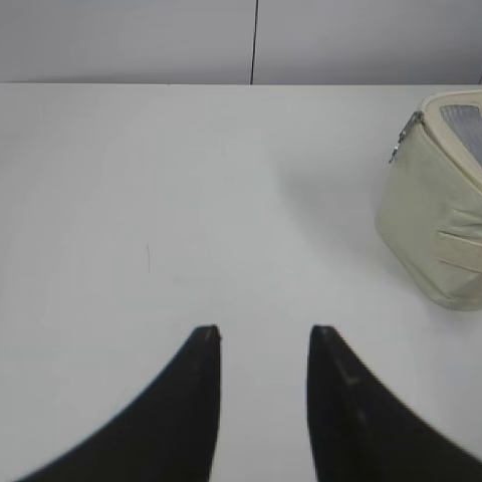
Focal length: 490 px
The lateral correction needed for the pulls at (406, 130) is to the right.
